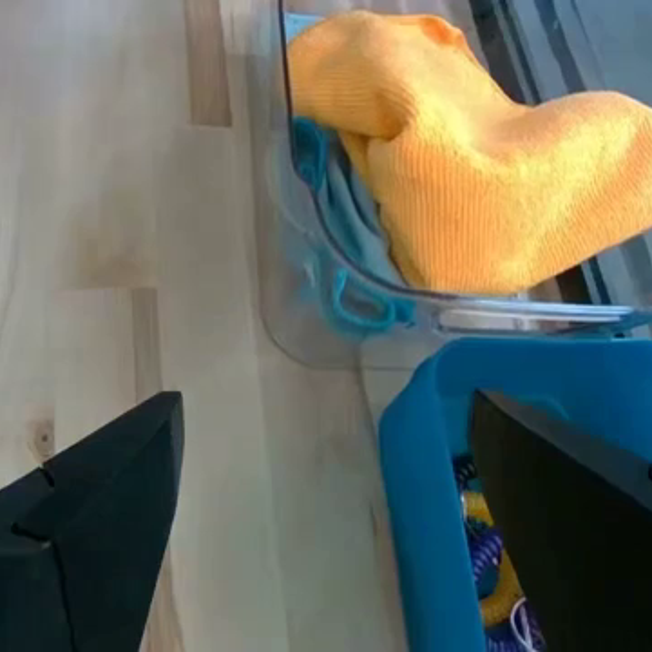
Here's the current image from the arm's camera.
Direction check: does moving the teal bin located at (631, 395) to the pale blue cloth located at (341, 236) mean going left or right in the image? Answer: Left
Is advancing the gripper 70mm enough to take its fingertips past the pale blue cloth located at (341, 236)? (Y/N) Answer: N
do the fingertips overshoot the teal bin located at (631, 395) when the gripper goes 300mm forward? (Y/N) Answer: Y
